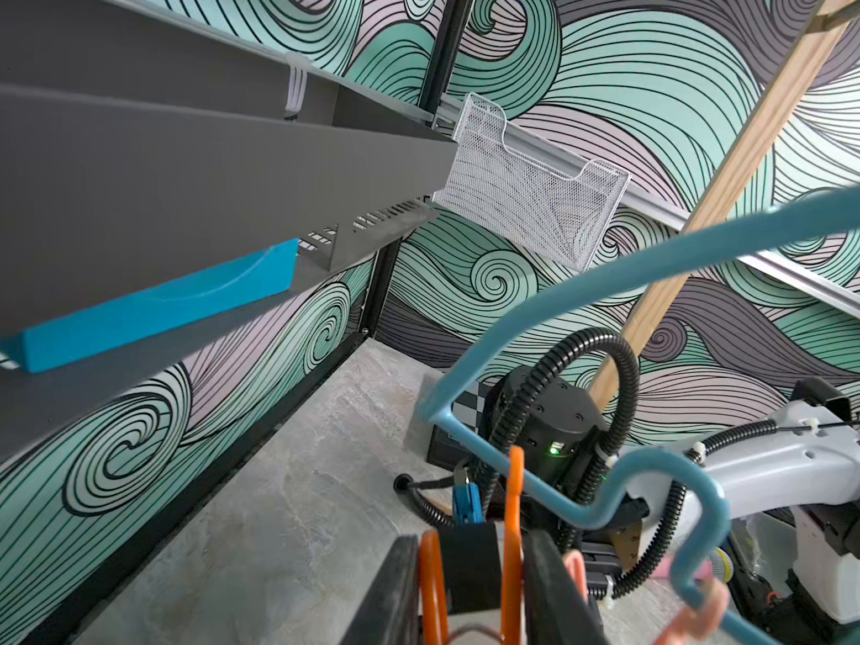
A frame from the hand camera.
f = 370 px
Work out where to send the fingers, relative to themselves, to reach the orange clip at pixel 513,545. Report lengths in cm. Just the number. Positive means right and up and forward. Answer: [1.1, 0.1, 0.0]
